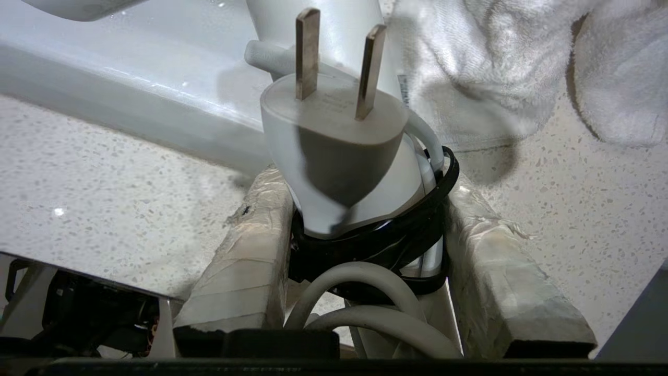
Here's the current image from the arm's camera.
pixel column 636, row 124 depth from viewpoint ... 9.3 in
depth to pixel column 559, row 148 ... 10.4 in
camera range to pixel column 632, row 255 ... 11.5 in
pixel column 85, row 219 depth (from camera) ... 11.1 in
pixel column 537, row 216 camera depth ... 11.1 in
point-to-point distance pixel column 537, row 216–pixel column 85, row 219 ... 15.0 in
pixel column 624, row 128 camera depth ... 9.4 in
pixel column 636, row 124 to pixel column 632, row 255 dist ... 5.0 in
